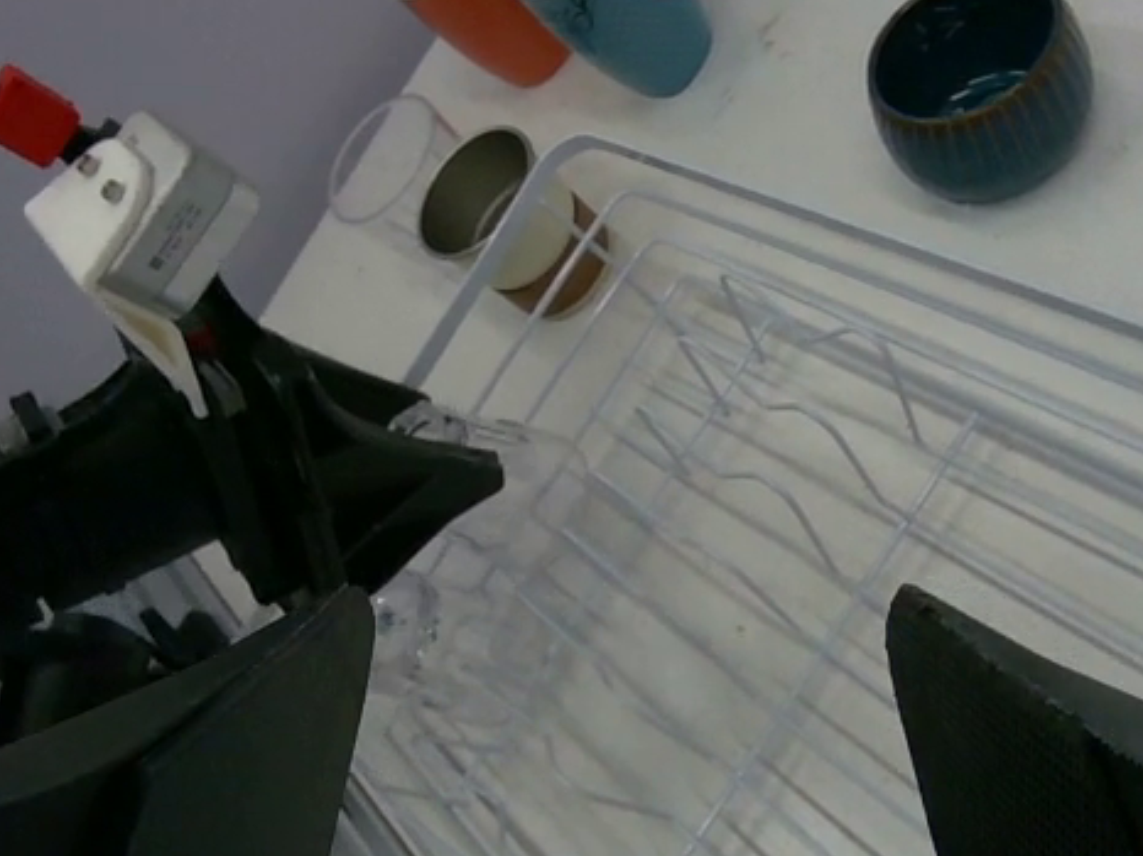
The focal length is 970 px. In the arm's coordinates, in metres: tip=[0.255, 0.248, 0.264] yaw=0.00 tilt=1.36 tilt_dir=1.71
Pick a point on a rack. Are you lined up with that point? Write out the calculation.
Rack: at (643, 766)
Where the gripper would land, going straight down: (1014, 776)
Offset right in the image ≈ -0.153 m
Offset up in the image ≈ 0.015 m
Image right, in the arm's axes = (cos(yaw), sin(yaw)) = (cos(0.00), sin(0.00)) = (1.000, 0.000)
Image up, in the arm's axes = (-sin(yaw), cos(yaw)) = (0.000, 1.000)
Move = offset right · image right + offset up · image up = -0.153 · (1.000, 0.000) + 0.015 · (0.000, 1.000) = (-0.153, 0.015) m
Target = tip + move = (0.255, 0.248) + (-0.153, 0.015) = (0.102, 0.263) m
Distance to move = √((-0.153)² + 0.015²) = 0.154 m
Lined up (within 0.02 m)? 0.154 ≥ 0.02, so no
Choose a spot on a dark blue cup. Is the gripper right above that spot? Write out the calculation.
Dark blue cup: at (982, 64)
Where the gripper would land, going straight down: (1014, 776)
Offset right in the image ≈ 0.041 m (measured parallel to the ground, though from here the point appears left of the landing spot)
Offset up in the image ≈ 0.296 m
Image right, in the arm's axes = (cos(yaw), sin(yaw)) = (cos(0.00), sin(0.00)) = (1.000, 0.000)
Image up, in the arm's axes = (-sin(yaw), cos(yaw)) = (0.000, 1.000)
Move = offset right · image right + offset up · image up = 0.041 · (1.000, 0.000) + 0.296 · (0.000, 1.000) = (0.041, 0.296) m
Target = tip + move = (0.255, 0.248) + (0.041, 0.296) = (0.296, 0.544) m
Distance to move = √(0.041² + 0.296²) = 0.299 m
Lined up (within 0.02 m)? 0.299 ≥ 0.02, so no
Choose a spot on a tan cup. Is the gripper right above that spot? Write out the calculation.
Tan cup: at (474, 187)
Where the gripper would land, going straight down: (1014, 776)
Offset right in the image ≈ -0.218 m
Offset up in the image ≈ 0.318 m
Image right, in the arm's axes = (cos(yaw), sin(yaw)) = (cos(0.00), sin(0.00)) = (1.000, 0.000)
Image up, in the arm's axes = (-sin(yaw), cos(yaw)) = (0.000, 1.000)
Move = offset right · image right + offset up · image up = -0.218 · (1.000, 0.000) + 0.318 · (0.000, 1.000) = (-0.218, 0.318) m
Target = tip + move = (0.255, 0.248) + (-0.218, 0.318) = (0.037, 0.566) m
Distance to move = √((-0.218)² + 0.318²) = 0.386 m
Lined up (within 0.02 m)? 0.386 ≥ 0.02, so no
